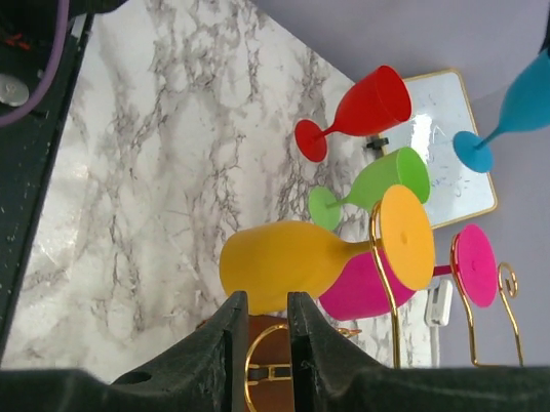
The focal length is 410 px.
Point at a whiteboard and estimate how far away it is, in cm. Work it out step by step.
Pixel: (462, 192)
Endpoints: (412, 78), (453, 221)
Span in pixels = √((453 - 412)² + (221 - 78)²) = 149 px
Physical span ≈ 29.5 cm
Distance = focal length × physical span / span in pixels = 410 × 29.5 / 149 = 81.2 cm
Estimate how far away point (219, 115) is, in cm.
55.2
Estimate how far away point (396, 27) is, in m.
0.728
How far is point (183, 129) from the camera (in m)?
0.508
